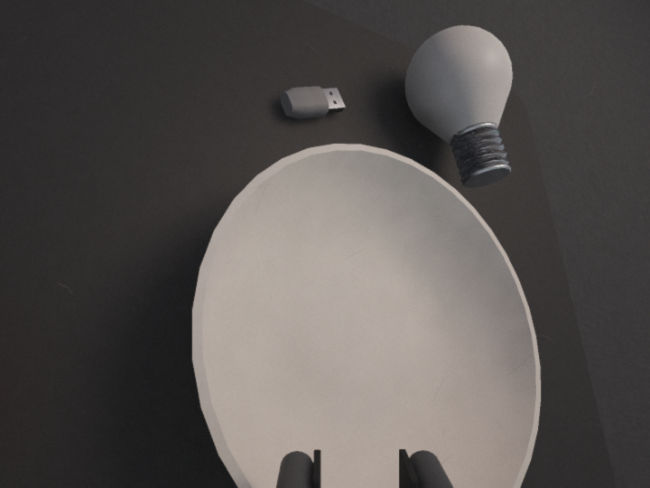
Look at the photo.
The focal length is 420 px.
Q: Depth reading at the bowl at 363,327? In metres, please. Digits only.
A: 0.186
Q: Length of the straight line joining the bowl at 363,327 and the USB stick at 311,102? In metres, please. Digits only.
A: 0.110
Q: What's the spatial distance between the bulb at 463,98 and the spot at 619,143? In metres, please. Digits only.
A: 0.265
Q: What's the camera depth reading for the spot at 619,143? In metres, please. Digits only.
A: 0.388
